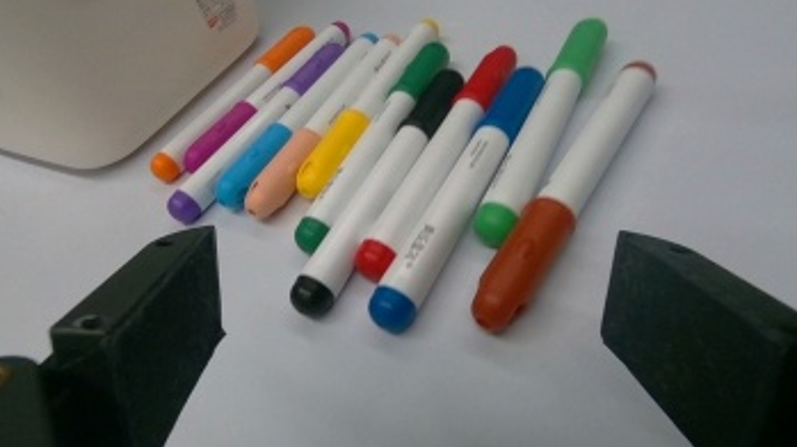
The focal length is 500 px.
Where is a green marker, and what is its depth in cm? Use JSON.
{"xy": [514, 183], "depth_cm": 17.6}
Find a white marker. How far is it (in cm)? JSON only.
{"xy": [389, 233], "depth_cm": 17.6}
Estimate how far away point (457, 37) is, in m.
0.284
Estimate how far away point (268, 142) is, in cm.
23.5
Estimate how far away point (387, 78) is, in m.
0.250
